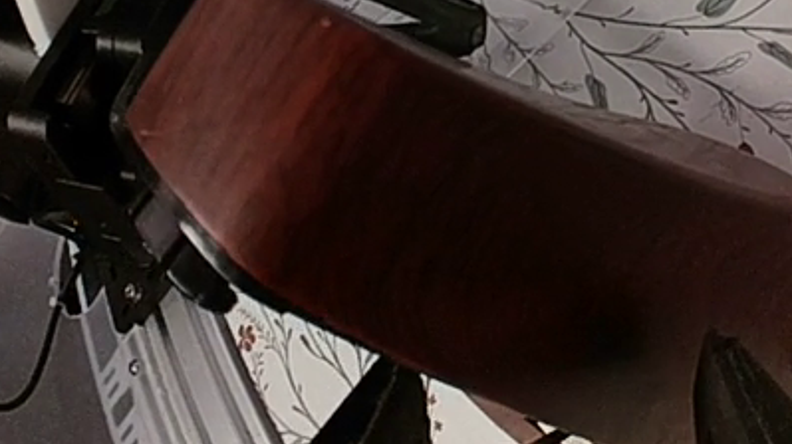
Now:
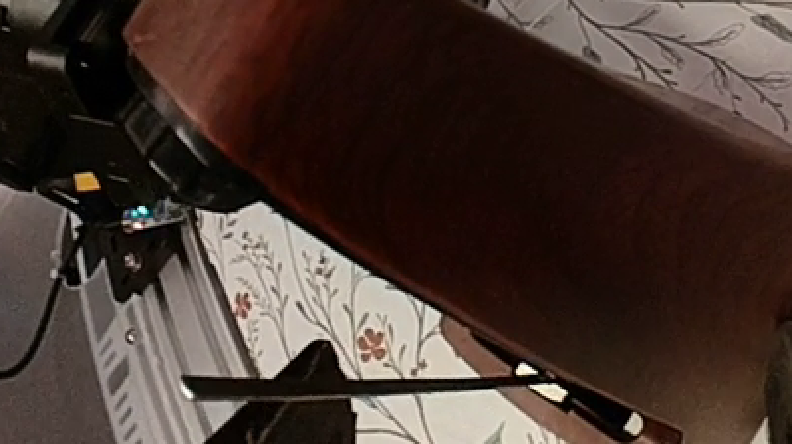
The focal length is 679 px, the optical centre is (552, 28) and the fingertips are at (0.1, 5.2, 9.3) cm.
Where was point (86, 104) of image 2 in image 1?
[71, 169]
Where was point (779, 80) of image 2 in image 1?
[787, 110]
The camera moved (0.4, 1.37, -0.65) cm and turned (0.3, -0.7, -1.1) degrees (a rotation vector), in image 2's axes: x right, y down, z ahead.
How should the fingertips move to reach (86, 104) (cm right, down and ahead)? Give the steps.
Same point in image 1: (71, 169)
Lens distortion: too large to triangulate
Estimated depth ≈ 13.2 cm
Right of the camera ≈ -10.9 cm
Down from the camera ≈ 1.8 cm
Offset = (right, down, depth) − fingertips = (-10.9, 1.8, 13.2) − (0.1, 5.2, 9.3) = (-11.0, -3.4, 3.9) cm
Would closing now pinch that exact spot? no
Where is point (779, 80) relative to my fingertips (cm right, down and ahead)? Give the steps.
Same point in image 1: (787, 110)
Lens distortion: small
Without the rotation = (787, 110) rotated by (-0.3, 0.7, 1.1) degrees = (795, 119)
Parallax in y = 119 − 80 = 39 px
Pixels from centre = 119 − 28 = 91 px
Depth = (focal length × move down − pixels from centre × move ahead) / parallax = (679 × 1.37 − 91 × (-0.65)) / 39 = (930.23 − (-59.15)) / 39 = 989.38 / 39 = 25.4 cm
Right of the camera ≈ 8.8 cm
Down from the camera ≈ 2.0 cm
Offset = (right, down, depth) − fingertips = (8.8, 2.0, 25.4) − (0.1, 5.2, 9.3) = (8.7, -3.2, 16.1) cm
Would closing now pinch that exact spot? no
